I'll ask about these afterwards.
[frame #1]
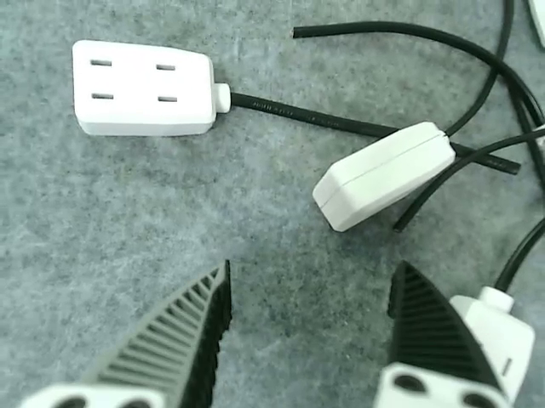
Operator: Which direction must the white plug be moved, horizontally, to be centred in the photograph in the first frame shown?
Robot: right
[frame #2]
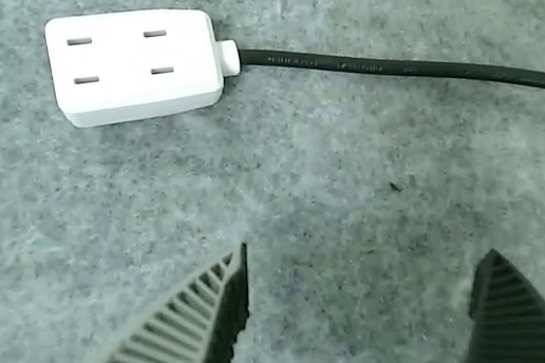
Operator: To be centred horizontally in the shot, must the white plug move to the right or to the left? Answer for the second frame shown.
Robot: right
